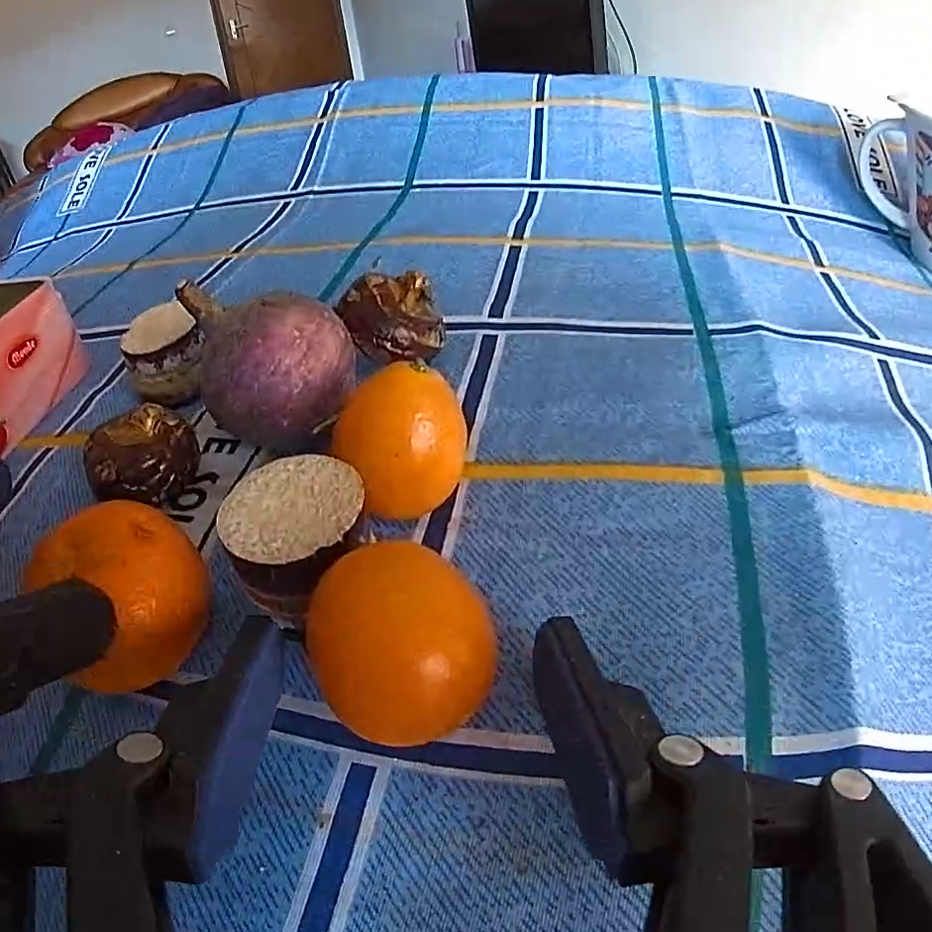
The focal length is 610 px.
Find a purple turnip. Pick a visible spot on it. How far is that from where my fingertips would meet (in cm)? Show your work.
Where the fingertips would meet: pixel (409, 641), depth ≈ 12.9 cm
Purple turnip: pixel (278, 361), depth ≈ 16.0 cm
Ahead = object depth - fingertip depth = 16.0 - 12.9 = 3.1 cm
Right of the fingertips ≈ -3.5 cm
Down from the fingertips ≈ -6.7 cm
Straight-line distance = sqrt(ahead^2 + right^2 + down^2) = sqrt(3.1^2 + (-3.5)^2 + (-6.7)^2) = 8.2 cm
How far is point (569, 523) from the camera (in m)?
0.15
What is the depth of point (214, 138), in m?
0.40
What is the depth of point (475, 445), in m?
0.17
